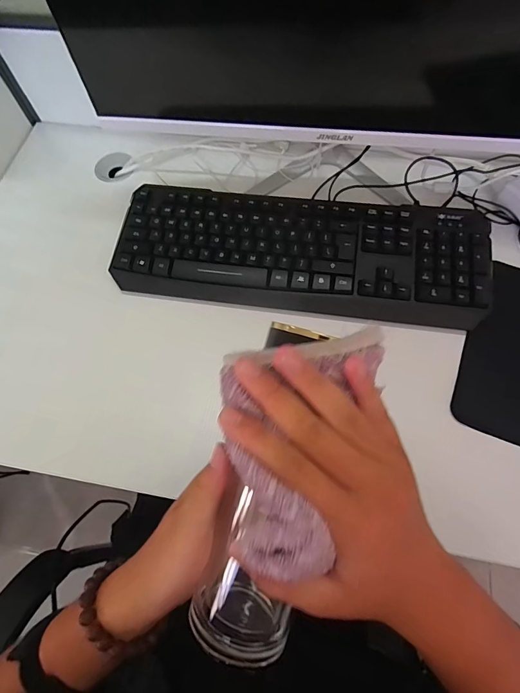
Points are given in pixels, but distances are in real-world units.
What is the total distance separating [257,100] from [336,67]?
0.565 ft

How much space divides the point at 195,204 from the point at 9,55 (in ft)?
1.145

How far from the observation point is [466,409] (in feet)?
1.223

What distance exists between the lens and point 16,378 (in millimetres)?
596

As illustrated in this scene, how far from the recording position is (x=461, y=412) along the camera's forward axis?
1.221 ft

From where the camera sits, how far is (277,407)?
187 millimetres

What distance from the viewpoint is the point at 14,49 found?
511 millimetres

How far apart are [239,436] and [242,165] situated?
0.457m

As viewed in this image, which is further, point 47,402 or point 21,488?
point 21,488

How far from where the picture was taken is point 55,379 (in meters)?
0.648

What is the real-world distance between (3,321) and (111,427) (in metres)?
0.272

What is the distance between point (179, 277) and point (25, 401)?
1.241ft

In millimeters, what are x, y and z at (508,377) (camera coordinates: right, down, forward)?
(252, 31, 380)

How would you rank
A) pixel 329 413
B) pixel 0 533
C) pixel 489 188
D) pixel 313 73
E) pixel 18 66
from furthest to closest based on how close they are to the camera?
1. pixel 0 533
2. pixel 313 73
3. pixel 18 66
4. pixel 489 188
5. pixel 329 413

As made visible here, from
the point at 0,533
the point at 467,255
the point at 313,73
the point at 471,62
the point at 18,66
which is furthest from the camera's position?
the point at 0,533

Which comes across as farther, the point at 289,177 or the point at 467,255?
the point at 289,177

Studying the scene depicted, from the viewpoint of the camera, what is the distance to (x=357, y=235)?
0.436 metres

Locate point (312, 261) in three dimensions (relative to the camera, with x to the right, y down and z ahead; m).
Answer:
(0.060, -0.098, 0.429)

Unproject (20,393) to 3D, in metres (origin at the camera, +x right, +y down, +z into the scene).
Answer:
(-0.387, 0.077, 0.606)

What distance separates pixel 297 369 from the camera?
0.186 meters

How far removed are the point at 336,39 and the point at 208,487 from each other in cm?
86.8

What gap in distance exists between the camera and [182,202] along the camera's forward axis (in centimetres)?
47.1

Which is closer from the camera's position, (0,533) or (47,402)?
(47,402)
